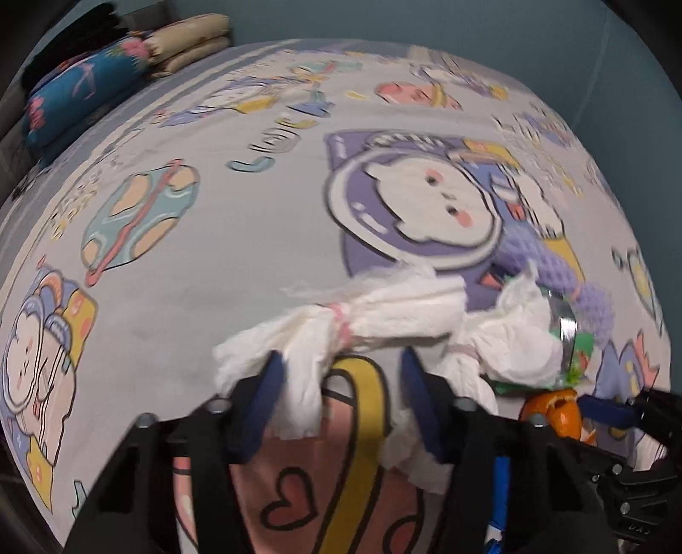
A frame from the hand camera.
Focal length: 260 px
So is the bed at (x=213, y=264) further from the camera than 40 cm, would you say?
No.

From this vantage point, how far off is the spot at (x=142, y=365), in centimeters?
Its depth is about 14.1 cm.

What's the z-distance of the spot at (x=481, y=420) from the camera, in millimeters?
66 mm.

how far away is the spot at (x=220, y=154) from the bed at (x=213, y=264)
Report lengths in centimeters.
Best guess: 16.7 cm.

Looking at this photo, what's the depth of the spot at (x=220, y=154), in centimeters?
Maybe 25.8 cm.

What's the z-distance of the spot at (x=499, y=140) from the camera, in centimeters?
Maybe 29.3 cm.

